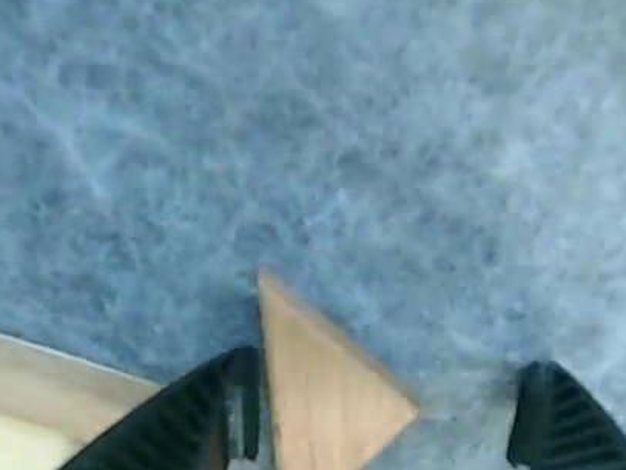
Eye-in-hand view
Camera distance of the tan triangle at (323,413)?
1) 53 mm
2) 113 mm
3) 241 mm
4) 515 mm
2
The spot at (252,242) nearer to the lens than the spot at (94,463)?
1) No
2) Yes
1
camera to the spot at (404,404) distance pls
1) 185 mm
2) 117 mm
2
